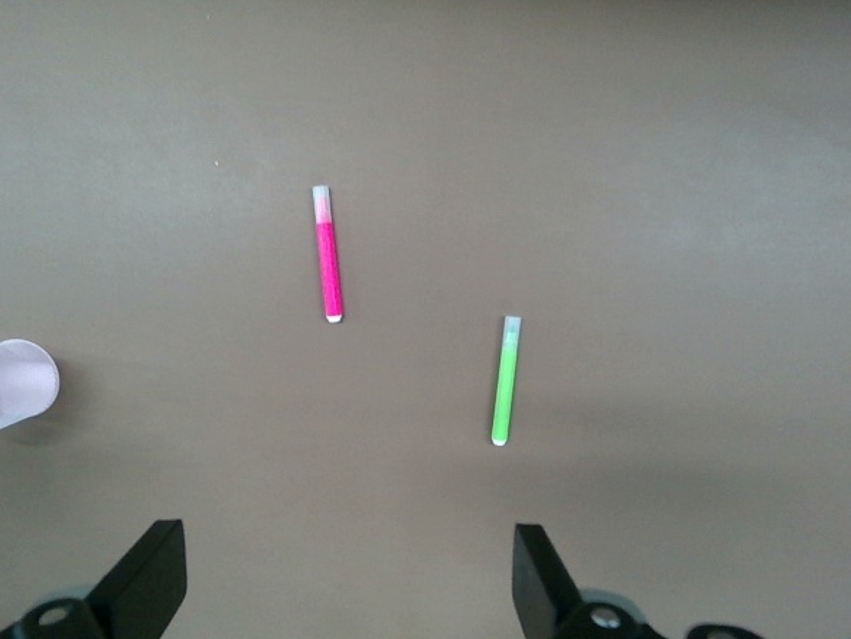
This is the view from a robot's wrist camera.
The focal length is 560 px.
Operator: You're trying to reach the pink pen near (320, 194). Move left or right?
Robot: left
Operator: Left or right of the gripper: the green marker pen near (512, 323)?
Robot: right
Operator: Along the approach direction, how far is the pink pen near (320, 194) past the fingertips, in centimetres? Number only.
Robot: 39.6
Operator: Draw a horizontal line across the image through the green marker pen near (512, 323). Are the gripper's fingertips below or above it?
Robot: below
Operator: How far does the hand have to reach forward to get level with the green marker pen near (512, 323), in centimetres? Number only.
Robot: 39.6
